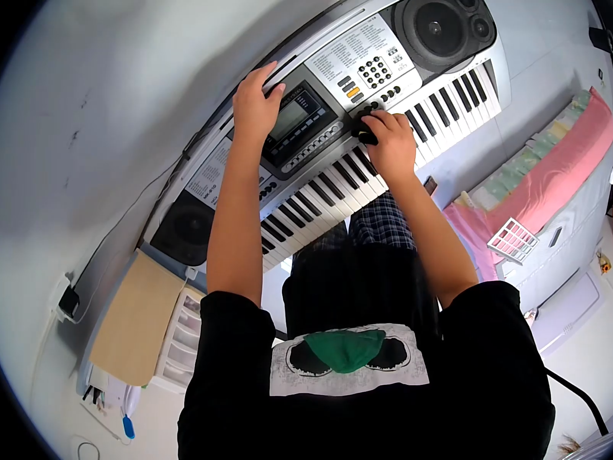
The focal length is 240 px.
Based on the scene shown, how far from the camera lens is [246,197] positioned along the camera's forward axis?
0.985 feet

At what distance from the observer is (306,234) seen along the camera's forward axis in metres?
0.595

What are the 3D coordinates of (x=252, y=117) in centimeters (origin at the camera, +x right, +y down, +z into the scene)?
(-7.5, -15.0, 28.6)

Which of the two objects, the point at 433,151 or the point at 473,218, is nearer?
the point at 433,151

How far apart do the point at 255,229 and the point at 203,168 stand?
202 mm

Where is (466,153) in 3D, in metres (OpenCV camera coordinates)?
(0.902, -0.436, 1.058)

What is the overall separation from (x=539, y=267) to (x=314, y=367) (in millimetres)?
1872

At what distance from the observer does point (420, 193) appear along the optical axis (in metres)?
0.332

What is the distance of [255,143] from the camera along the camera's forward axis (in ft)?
0.975

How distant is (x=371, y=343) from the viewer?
9.13 inches

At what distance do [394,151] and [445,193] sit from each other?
1.125 m

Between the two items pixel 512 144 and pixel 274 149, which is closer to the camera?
pixel 274 149

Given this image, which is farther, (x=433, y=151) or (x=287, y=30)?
(x=287, y=30)

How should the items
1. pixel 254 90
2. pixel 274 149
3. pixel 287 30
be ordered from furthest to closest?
1. pixel 287 30
2. pixel 274 149
3. pixel 254 90

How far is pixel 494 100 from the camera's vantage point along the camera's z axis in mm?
346

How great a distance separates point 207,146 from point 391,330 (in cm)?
41.8

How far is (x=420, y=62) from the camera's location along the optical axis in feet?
0.970

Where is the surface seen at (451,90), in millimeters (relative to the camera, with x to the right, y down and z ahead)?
(290, -286, 350)

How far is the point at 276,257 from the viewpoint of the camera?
64.2cm

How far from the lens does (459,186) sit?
3.816 feet

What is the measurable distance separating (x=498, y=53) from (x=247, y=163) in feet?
1.771

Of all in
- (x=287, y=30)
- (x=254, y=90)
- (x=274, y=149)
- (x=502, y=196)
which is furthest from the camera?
(x=502, y=196)

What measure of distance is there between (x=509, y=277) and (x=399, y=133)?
1.414 metres
